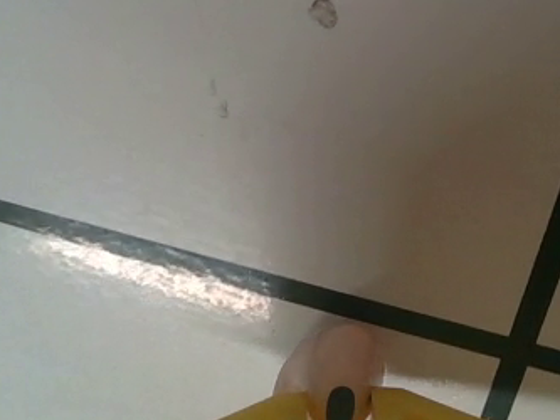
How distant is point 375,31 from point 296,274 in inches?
1.49

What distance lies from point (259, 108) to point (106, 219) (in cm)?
3.1

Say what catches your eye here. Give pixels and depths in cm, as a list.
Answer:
- earbud (328,360): 9.3 cm

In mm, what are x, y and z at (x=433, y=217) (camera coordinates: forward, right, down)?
(91, 21, 1)

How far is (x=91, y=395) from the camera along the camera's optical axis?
0.393ft

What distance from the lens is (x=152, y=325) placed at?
0.363 ft

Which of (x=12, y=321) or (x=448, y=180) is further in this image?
(x=12, y=321)

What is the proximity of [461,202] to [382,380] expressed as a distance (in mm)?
31

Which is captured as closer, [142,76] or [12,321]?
[142,76]

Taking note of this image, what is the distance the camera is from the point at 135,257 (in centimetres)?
10.6

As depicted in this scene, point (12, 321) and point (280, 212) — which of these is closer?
point (280, 212)

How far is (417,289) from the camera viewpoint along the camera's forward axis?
96 mm

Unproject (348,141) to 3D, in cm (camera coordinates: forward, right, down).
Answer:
(9.0, 0.9, -0.9)

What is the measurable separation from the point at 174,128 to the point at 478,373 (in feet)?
0.190

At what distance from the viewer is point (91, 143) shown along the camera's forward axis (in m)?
0.101

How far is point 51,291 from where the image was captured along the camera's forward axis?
11.3 centimetres

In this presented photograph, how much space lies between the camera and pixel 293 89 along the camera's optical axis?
0.089 meters

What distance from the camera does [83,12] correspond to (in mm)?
93
